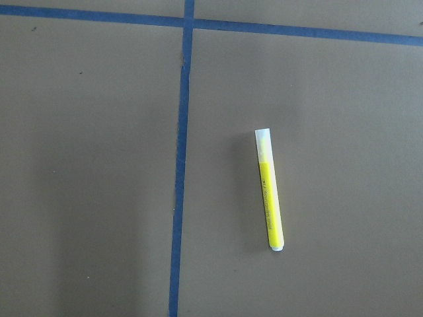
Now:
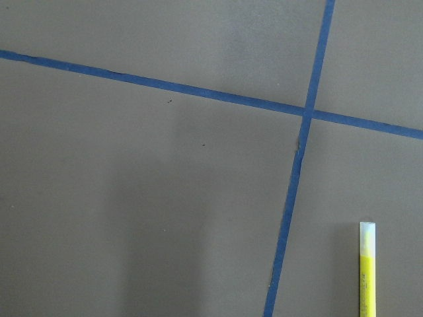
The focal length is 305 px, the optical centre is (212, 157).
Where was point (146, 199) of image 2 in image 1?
[27, 141]
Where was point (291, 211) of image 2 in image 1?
[185, 130]
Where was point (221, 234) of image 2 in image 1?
[116, 165]
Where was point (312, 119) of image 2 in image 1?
[194, 30]
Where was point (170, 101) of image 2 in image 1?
[34, 29]
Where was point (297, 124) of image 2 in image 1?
[178, 37]
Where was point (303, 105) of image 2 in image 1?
[182, 16]
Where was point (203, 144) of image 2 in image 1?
[80, 73]
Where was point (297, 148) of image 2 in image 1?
[182, 63]
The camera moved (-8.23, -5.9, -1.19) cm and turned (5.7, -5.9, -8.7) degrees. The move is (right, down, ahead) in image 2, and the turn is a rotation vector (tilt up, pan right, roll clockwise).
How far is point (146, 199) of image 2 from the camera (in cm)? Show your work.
Match in image 1: (27, 141)
Lens distortion: small
Without the rotation = (27, 141) rotated by (-5.7, 5.9, 8.7) degrees = (70, 147)
Disparity in x = 70 - 146 = -76 px
Pixels from centre = 70 - 212 = -142 px
Depth = (focal length * move right - pixels from centre * move ahead) / disparity = (305 * (-8.23) - (-142) * (-1.19)) / (-76) = (-2510.15 - 168.98) / (-76) = -2679.13 / (-76) = 35.3 cm
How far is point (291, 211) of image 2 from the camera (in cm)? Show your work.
Match in image 1: (185, 130)
Lens distortion: small
Without the rotation = (185, 130) rotated by (-5.7, 5.9, 8.7) degrees = (218, 159)
Disparity in x = 218 - 291 = -73 px
Pixels from centre = 218 - 212 = 6 px
Depth = (focal length * move right - pixels from centre * move ahead) / disparity = (305 * (-8.23) - 6 * (-1.19)) / (-73) = (-2510.15 - (-7.14)) / (-73) = -2503.01 / (-73) = 34.3 cm
